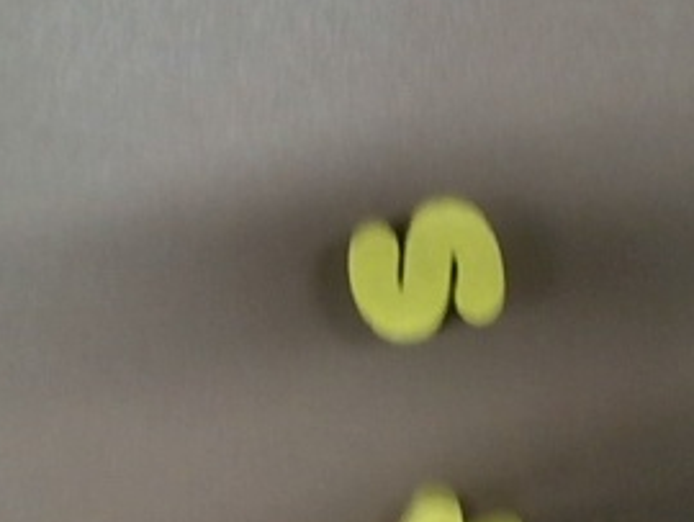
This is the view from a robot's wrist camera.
(1) Is pixel (x=422, y=515) less than 100mm from the camera?
(A) Yes (B) No
Solution: (B)
(2) Camera distance of pixel (x=404, y=129)?
(A) 46mm (B) 166mm (C) 108mm (D) 70mm
Solution: (B)
(3) Find the depth of pixel (x=322, y=27).
(A) 164mm (B) 348mm (C) 77mm (D) 36mm
Solution: (A)
(4) Tell me the distance from the viewpoint to pixel (x=191, y=114).
(A) 166mm (B) 355mm
Solution: (A)
(5) does the camera sit more than 400mm from pixel (x=435, y=361)
(A) No (B) Yes
Solution: (A)
(6) distance camera pixel (x=381, y=176)
(A) 308mm (B) 167mm
Solution: (B)
(7) i need the depth for pixel (x=109, y=451)
(A) 92mm (B) 173mm
Solution: (B)
